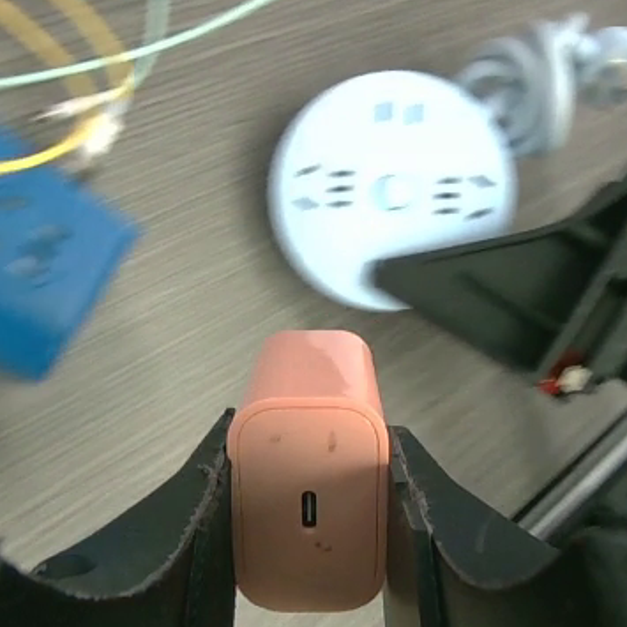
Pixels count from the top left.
Query: Can you tell how far the white round disc at [392, 166] is from the camera in millimetres? No need to be exact.
Result: 295 millimetres
Query: For the white round disc at [392, 166], is its width over 80 millimetres?
Result: yes
